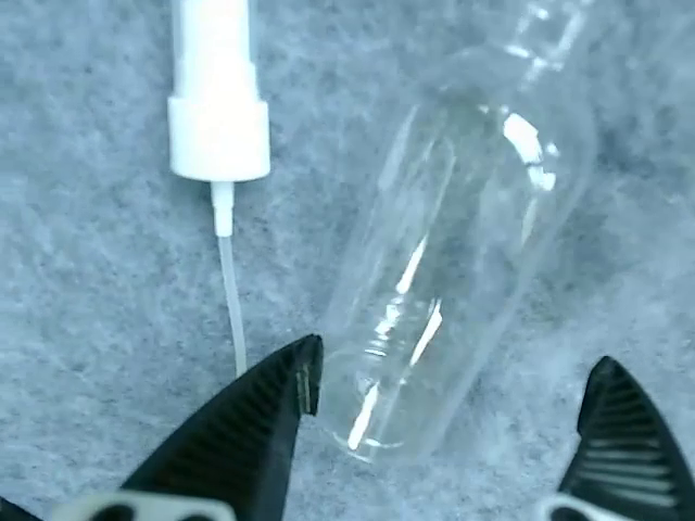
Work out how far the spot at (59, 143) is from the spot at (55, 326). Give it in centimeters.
6 centimeters
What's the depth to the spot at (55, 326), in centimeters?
14 centimeters
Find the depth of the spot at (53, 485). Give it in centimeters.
18 centimeters
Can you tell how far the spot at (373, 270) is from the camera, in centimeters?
13 centimeters
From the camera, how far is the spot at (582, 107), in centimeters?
11 centimeters
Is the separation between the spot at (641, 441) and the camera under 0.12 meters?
Yes
